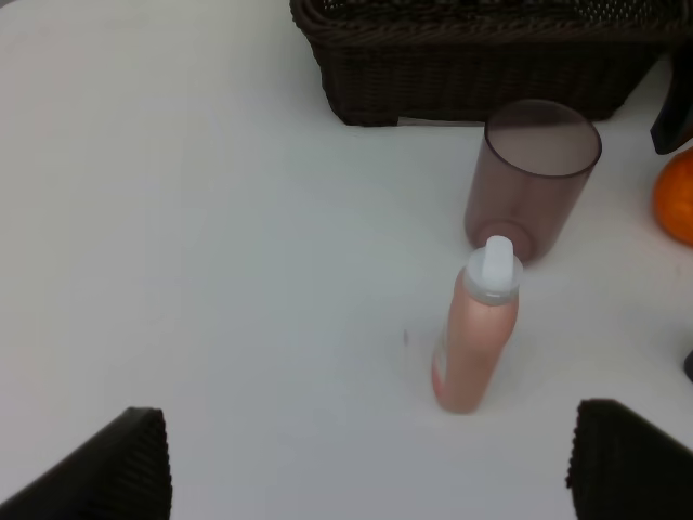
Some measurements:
The camera's distance to the surface at [194, 157] comes out to 513 millimetres.
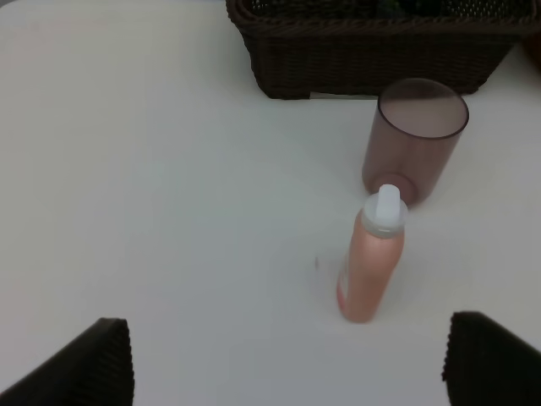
The camera's distance to the translucent mauve cup near [414, 143] comes out to 384 millimetres.
